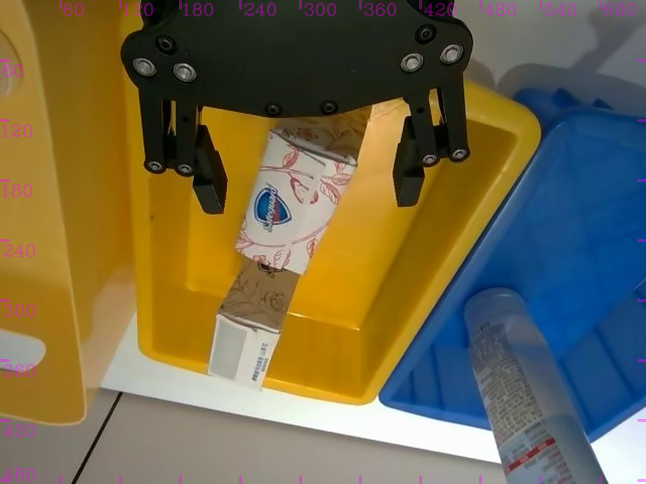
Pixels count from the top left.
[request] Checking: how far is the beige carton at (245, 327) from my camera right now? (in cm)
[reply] 20.2 centimetres
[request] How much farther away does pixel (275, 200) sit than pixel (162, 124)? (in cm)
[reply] 2.1 centimetres
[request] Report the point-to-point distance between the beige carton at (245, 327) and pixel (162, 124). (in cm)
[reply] 10.9 centimetres
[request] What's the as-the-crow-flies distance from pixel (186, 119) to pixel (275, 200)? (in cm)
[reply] 4.3 centimetres
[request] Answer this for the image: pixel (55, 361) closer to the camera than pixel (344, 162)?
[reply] no
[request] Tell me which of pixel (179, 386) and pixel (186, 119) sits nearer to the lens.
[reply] pixel (186, 119)
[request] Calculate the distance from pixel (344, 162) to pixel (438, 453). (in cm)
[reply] 46.9 centimetres
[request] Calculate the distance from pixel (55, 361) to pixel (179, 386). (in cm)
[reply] 16.1 centimetres
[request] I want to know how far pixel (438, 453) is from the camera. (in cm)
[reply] 48.8 centimetres
